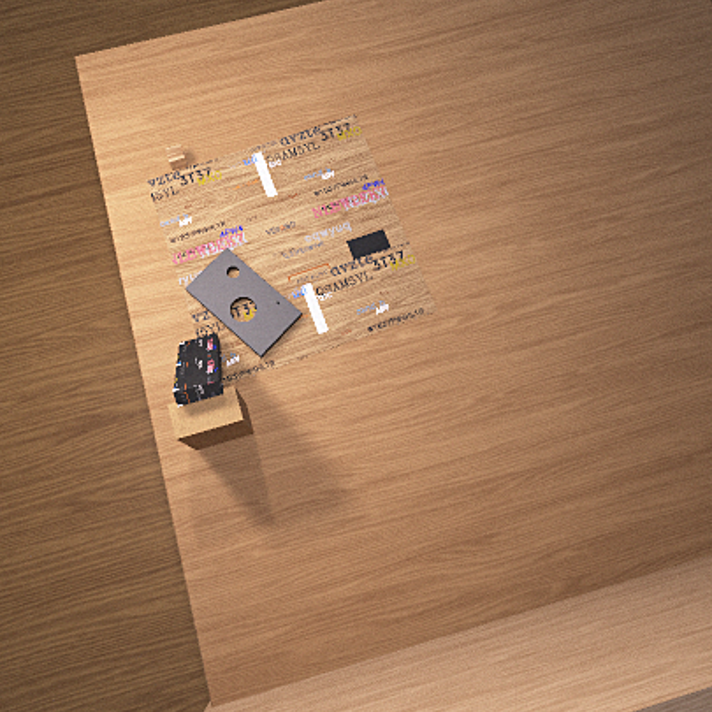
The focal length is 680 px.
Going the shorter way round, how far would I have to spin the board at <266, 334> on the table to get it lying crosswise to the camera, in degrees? 41 degrees
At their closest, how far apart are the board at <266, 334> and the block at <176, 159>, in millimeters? 183 mm
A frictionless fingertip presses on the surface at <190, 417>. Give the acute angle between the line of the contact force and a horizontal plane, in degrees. 90 degrees
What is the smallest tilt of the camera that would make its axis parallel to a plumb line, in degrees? 13 degrees
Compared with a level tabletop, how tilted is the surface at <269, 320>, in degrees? 0 degrees
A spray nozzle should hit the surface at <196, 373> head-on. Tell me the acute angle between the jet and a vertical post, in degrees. 56 degrees
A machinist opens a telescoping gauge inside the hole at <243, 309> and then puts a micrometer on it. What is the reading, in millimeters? 45 mm
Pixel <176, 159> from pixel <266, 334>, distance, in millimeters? 360 mm
